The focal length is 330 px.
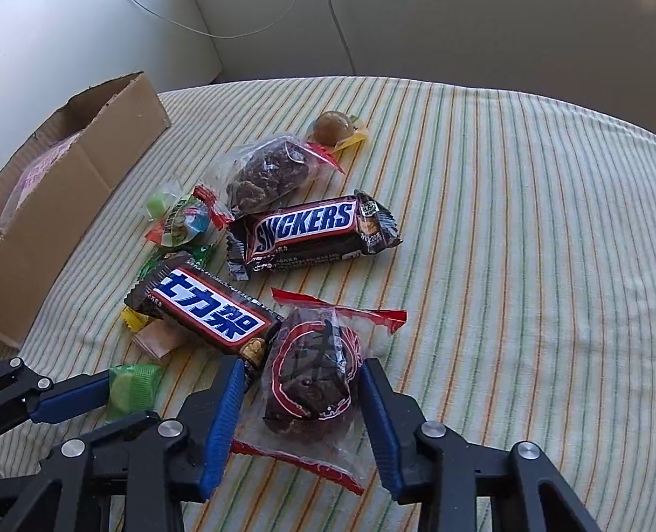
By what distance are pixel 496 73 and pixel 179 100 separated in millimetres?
525

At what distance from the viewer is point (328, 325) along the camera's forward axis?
0.108 metres

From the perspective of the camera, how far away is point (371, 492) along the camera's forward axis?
0.323ft

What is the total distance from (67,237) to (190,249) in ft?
0.398

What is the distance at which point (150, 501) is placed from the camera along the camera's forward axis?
4.4 centimetres

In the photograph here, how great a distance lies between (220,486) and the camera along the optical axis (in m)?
0.105

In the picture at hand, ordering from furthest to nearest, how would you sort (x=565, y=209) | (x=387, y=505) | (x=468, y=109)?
(x=468, y=109) → (x=565, y=209) → (x=387, y=505)

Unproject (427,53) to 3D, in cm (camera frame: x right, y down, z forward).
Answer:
(18.7, -38.2, 49.2)

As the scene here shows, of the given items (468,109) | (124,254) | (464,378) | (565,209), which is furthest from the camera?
(468,109)

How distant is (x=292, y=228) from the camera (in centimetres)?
15.5

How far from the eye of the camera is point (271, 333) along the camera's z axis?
0.408 feet

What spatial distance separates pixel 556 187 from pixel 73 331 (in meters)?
0.304

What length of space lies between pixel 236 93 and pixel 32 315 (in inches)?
10.24

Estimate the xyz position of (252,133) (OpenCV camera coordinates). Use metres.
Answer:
(-0.054, -0.100, 0.230)

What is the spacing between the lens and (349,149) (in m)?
0.202

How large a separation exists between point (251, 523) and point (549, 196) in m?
0.216

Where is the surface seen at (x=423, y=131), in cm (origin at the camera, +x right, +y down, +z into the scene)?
(6.4, -8.9, 20.1)

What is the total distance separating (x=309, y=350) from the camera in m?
0.101

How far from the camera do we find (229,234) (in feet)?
0.530

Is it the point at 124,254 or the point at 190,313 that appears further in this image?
the point at 124,254

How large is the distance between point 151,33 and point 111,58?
0.107 m

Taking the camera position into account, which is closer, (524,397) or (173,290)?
(524,397)

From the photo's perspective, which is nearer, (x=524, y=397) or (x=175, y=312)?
(x=524, y=397)
